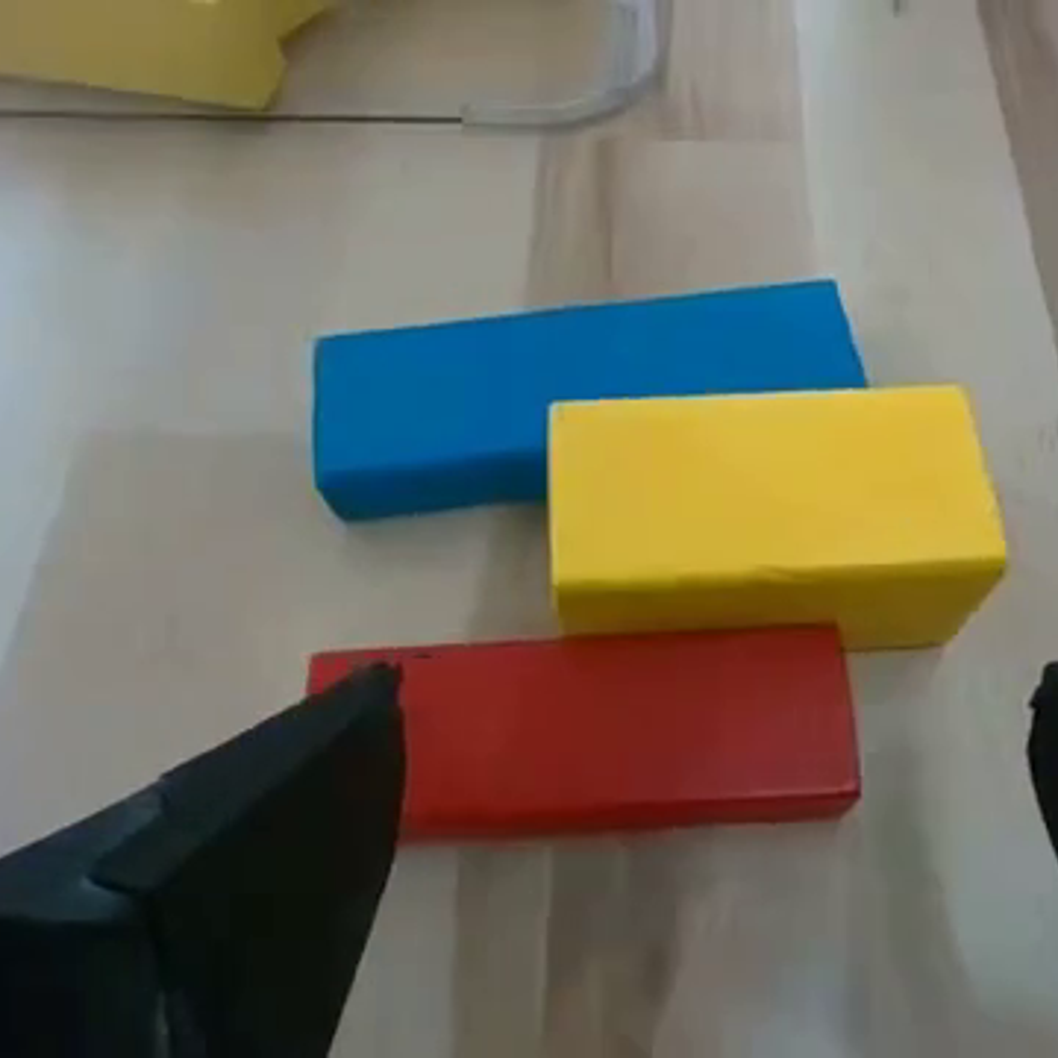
Rotating the picture 90 degrees counterclockwise, which would sit farther right, the blue block at pixel (436, 395) or the red block at pixel (601, 733)?
(a) the red block (b) the blue block
Answer:
a
If the yellow block at pixel (777, 509) slid sideways at a constant speed, which way, right or left, would get it out of the photo sooner?
(a) right (b) left
Answer:
a
Moving from the blue block at pixel (436, 395) to the red block at pixel (601, 733), does the horizontal pixel coordinate increase?
(a) yes (b) no
Answer:
a
Would a line sliding down from the top of the photo reach the blue block at pixel (436, 395) before the red block at pixel (601, 733)?
(a) yes (b) no
Answer:
a
Seen from the camera, does reaching the red block at pixel (601, 733) from its right put the hand between the blue block at pixel (436, 395) and the red block at pixel (601, 733)?
(a) yes (b) no
Answer:
b
